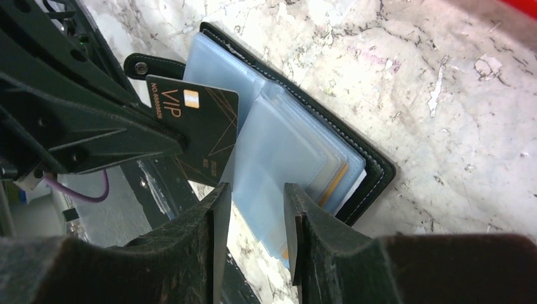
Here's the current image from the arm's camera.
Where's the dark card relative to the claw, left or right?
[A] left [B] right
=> [A]
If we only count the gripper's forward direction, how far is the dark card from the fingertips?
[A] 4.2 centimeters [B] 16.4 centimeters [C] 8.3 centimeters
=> [A]
